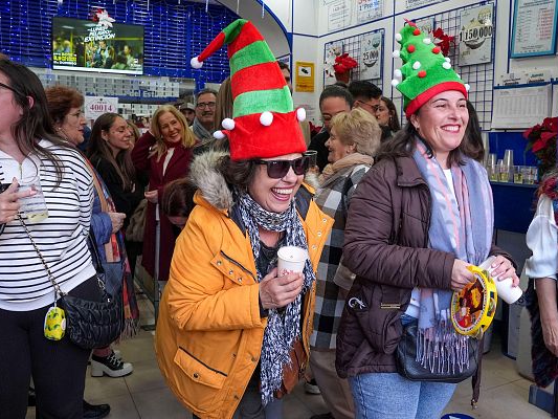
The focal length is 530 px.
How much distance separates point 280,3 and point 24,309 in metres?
5.33

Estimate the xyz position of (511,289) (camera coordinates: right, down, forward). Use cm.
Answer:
(67, 23, 150)

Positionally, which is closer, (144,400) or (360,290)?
(360,290)

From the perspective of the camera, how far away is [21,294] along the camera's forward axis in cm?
178

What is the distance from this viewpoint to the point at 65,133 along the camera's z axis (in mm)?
3262

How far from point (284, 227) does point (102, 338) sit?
0.78 m

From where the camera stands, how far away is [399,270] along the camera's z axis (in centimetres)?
153

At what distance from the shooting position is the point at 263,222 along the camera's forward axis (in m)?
1.69

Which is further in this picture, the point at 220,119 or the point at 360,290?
the point at 220,119

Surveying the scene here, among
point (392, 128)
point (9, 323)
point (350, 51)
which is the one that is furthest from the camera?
point (350, 51)

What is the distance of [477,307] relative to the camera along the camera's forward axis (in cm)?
144

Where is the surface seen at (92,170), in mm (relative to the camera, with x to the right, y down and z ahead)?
(-807, -170, 2334)

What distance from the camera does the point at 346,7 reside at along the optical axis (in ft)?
19.5

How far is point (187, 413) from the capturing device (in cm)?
310

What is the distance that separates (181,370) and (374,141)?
1.51 m

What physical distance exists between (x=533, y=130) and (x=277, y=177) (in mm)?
2664

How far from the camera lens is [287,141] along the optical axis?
1631 millimetres

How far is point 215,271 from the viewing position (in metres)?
1.61

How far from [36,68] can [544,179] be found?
242 inches

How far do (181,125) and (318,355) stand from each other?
6.92 ft

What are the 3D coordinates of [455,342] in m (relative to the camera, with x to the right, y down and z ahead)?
(0.54, 0.40, 1.60)

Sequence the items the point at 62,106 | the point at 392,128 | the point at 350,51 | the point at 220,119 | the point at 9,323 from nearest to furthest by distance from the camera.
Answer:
1. the point at 9,323
2. the point at 220,119
3. the point at 62,106
4. the point at 392,128
5. the point at 350,51

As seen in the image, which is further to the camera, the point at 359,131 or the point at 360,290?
the point at 359,131
